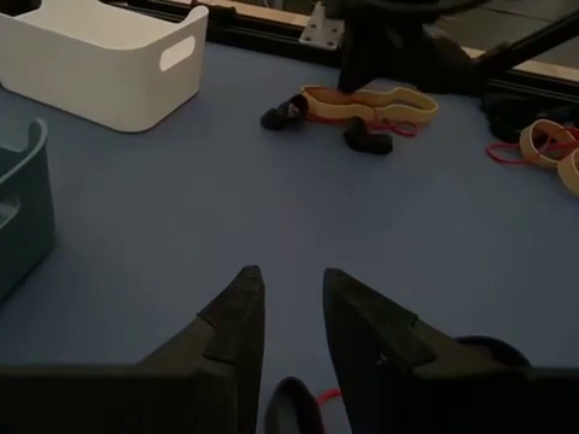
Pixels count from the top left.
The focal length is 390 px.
<question>Which would the camera see as farther away: the point at (506,333) or the point at (46,44)?
A: the point at (506,333) B: the point at (46,44)</question>
<answer>B</answer>
<question>how far away is the point at (218,80) from the camera in this shot
A: 63 centimetres B: 45 centimetres</question>
<answer>B</answer>
<question>Depth comparison between the point at (121,336) and the point at (181,41): which is farther?
A: the point at (181,41) B: the point at (121,336)</question>
<answer>A</answer>
<question>If you stretched a string from the point at (293,200) straight to the point at (46,44), how long would it be?
A: 3 centimetres B: 6 centimetres C: 24 centimetres D: 12 centimetres</question>
<answer>C</answer>
<question>From the camera's point of view, is the point at (293,200) more than 20 centimetres away?
A: No B: Yes</question>
<answer>B</answer>
<question>Estimate the true distance between the point at (218,80) and the point at (181,41).
A: 18 centimetres B: 9 centimetres C: 68 centimetres D: 35 centimetres</question>
<answer>B</answer>
<question>Check: the point at (272,57) nearer than 100 centimetres to camera?
A: Yes B: No</question>
<answer>A</answer>
<question>Work out how far the point at (506,333) is from the point at (272,57).
A: 41 centimetres B: 25 centimetres</question>
<answer>A</answer>
